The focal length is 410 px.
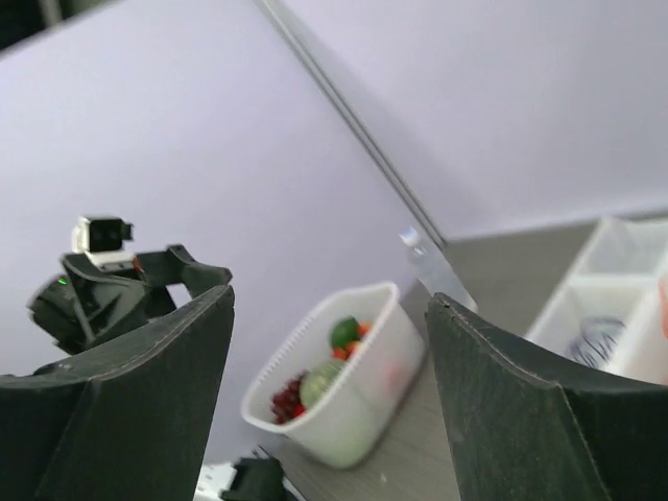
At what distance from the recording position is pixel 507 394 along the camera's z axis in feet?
0.263

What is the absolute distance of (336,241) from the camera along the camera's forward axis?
3.452 feet

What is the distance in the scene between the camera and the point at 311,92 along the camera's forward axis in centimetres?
104.8

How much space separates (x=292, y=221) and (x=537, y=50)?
609 mm

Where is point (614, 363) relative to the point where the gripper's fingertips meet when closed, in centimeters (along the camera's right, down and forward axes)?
(29.5, 10.1, 27.4)

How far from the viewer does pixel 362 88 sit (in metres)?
1.005

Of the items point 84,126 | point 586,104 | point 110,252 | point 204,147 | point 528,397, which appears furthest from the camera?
point 204,147

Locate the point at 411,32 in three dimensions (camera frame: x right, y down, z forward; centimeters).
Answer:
(15.3, -43.5, 81.3)

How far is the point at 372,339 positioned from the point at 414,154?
0.550 metres

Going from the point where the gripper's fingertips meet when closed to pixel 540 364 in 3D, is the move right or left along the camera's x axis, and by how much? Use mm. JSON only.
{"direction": "right", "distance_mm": 44}

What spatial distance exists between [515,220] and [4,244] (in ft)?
3.456

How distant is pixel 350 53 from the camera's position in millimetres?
956

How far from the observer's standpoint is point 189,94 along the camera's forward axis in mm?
908

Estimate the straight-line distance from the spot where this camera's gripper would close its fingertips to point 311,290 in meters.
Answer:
0.869

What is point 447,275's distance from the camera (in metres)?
0.775

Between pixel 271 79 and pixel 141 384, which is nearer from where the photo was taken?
pixel 141 384

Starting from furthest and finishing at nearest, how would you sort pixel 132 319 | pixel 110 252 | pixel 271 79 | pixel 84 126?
pixel 271 79
pixel 84 126
pixel 110 252
pixel 132 319

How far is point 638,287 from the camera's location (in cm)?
48.7

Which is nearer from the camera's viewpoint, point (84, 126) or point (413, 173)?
point (84, 126)

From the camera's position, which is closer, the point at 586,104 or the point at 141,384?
the point at 141,384

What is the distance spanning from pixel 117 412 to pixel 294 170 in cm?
97.1

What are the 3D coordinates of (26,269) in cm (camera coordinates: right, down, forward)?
(-57.9, 3.7, 75.7)

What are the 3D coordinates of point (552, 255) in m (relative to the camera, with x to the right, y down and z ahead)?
(0.410, 0.010, 0.767)

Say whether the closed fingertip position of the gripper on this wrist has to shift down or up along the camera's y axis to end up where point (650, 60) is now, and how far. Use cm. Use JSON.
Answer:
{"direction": "up", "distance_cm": 29.2}

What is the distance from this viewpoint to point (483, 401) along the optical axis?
93mm

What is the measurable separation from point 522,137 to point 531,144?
0.076 feet

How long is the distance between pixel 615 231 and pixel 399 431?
46.4 cm
